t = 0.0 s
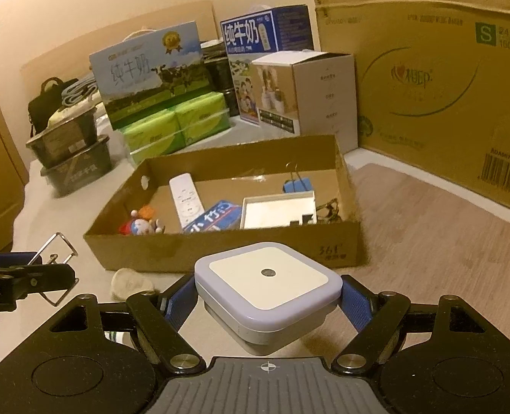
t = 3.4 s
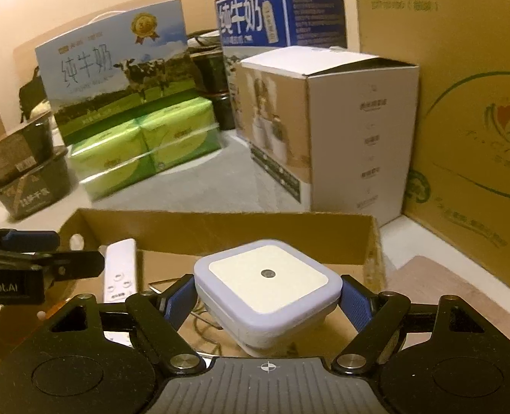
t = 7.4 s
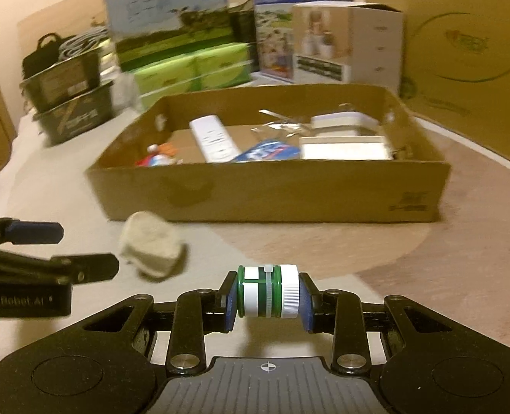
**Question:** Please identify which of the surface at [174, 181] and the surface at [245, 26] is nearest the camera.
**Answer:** surface at [174, 181]

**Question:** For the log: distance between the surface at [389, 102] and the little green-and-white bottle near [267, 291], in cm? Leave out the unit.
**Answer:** 33

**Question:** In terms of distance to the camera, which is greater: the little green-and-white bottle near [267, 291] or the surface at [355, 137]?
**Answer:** surface at [355, 137]

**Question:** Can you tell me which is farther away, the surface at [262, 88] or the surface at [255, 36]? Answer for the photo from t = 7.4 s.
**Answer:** surface at [255, 36]

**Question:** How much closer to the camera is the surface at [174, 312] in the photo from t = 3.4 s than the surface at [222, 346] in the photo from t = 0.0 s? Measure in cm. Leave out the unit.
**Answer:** 14

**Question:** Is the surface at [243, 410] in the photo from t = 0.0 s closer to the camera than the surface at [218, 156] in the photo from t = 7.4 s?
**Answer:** yes

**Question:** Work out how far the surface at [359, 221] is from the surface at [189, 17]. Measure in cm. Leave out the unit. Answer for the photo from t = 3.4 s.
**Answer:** 167

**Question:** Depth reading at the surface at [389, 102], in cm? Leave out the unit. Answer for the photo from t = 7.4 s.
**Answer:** 33

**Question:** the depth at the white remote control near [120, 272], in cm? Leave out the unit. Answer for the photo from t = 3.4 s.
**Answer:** 27

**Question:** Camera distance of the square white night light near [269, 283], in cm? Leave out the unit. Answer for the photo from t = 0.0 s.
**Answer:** 12

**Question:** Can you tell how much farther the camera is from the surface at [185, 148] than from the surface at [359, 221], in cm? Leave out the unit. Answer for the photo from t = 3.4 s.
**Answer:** 25

